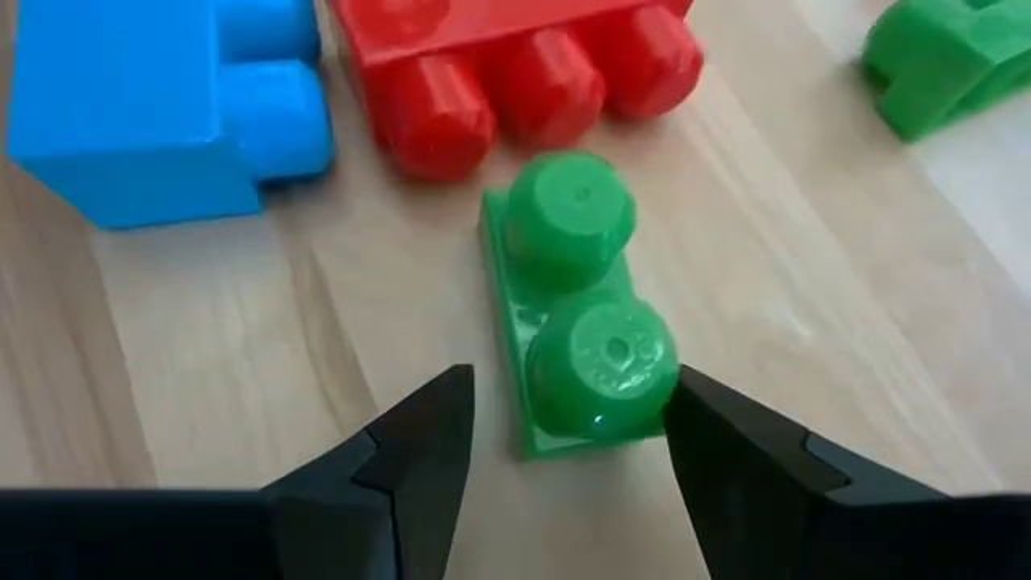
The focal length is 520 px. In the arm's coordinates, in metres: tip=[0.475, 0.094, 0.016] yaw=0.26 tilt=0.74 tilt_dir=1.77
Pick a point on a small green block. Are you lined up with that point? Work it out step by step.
Small green block: at (588, 347)
Spot straight below the gripper: (568, 380)
Error right in the image ≈ 0.001 m
Error up in the image ≈ 0.002 m
Image right, in the arm's axes = (cos(yaw), sin(yaw)) = (cos(0.26), sin(0.26)) = (0.966, 0.257)
Image up, in the arm's axes = (-sin(yaw), cos(yaw)) = (-0.257, 0.966)
Move = error right × image right + error up × image up = 0.001 × (0.966, 0.257) + 0.002 × (-0.257, 0.966) = (0.000, 0.002) m
Target = tip + move = (0.475, 0.094) + (0.000, 0.002) = (0.475, 0.096) m
Distance to move = √(0.000² + 0.002²) = 0.002 m
Lined up (within 0.02 m)? 0.002 < 0.02, so yes
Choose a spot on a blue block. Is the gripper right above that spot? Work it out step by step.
Blue block: at (169, 113)
Spot straight below the gripper: (568, 380)
Error right in the image ≈ -0.083 m
Error up in the image ≈ 0.050 m
Image right, in the arm's axes = (cos(yaw), sin(yaw)) = (cos(0.26), sin(0.26)) = (0.966, 0.257)
Image up, in the arm's axes = (-sin(yaw), cos(yaw)) = (-0.257, 0.966)
Move = error right × image right + error up × image up = -0.083 × (0.966, 0.257) + 0.050 × (-0.257, 0.966) = (-0.093, 0.027) m
Target = tip + move = (0.475, 0.094) + (-0.093, 0.027) = (0.382, 0.121) m
Distance to move = √((-0.093)² + 0.027²) = 0.097 m
Lined up (within 0.02 m)? 0.097 ≥ 0.02, so no
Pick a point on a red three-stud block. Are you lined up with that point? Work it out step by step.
Red three-stud block: at (463, 63)
Spot straight below the gripper: (568, 380)
Error right in the image ≈ -0.025 m
Error up in the image ≈ 0.075 m
Image right, in the arm's axes = (cos(yaw), sin(yaw)) = (cos(0.26), sin(0.26)) = (0.966, 0.257)
Image up, in the arm's axes = (-sin(yaw), cos(yaw)) = (-0.257, 0.966)
Move = error right × image right + error up × image up = -0.025 × (0.966, 0.257) + 0.075 × (-0.257, 0.966) = (-0.043, 0.066) m
Target = tip + move = (0.475, 0.094) + (-0.043, 0.066) = (0.432, 0.160) m
Distance to move = √((-0.043)² + 0.066²) = 0.079 m
Lined up (within 0.02 m)? 0.079 ≥ 0.02, so no
